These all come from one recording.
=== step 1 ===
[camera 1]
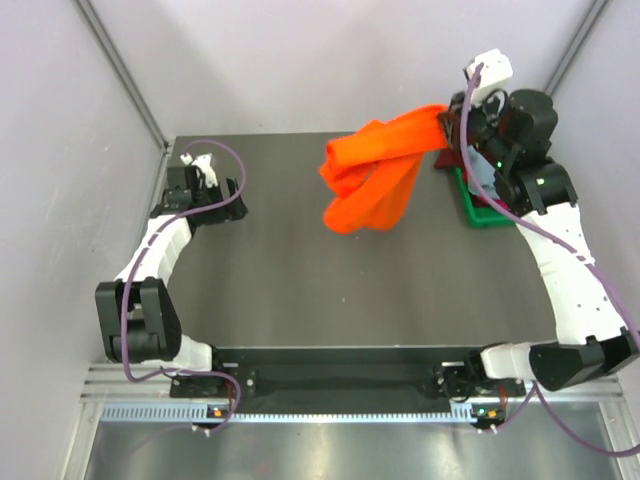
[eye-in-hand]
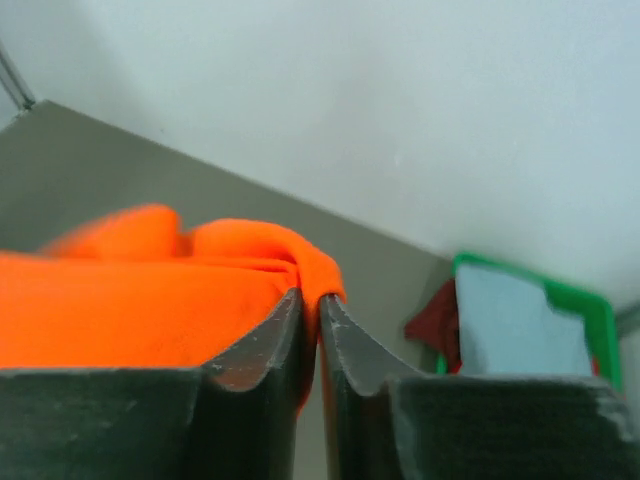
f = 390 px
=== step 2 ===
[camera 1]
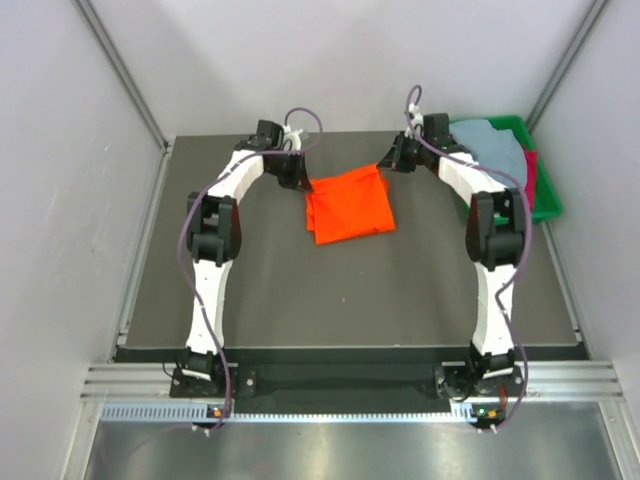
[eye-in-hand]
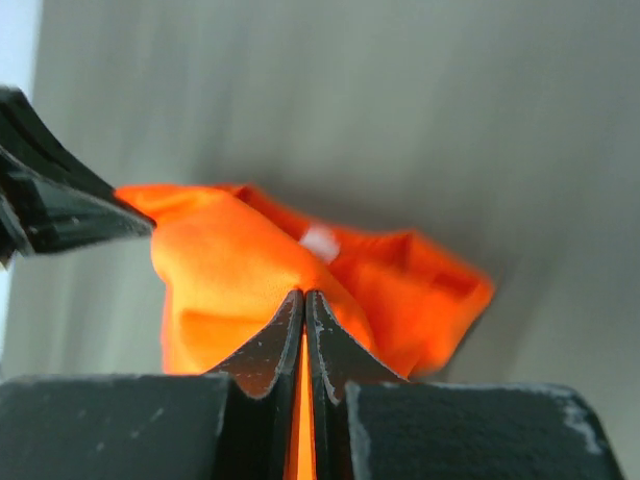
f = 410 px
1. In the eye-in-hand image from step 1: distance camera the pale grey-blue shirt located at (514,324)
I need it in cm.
47.4
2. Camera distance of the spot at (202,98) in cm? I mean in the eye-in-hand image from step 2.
34.3
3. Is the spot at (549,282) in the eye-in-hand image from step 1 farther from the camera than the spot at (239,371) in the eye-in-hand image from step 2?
yes
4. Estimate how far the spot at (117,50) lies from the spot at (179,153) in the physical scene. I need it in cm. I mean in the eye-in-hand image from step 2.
16.5
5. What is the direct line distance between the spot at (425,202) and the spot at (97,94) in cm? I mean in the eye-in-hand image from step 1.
62.8
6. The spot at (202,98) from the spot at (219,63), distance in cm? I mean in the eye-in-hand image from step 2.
3.3
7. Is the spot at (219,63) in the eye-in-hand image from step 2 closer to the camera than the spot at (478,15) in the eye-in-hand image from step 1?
yes
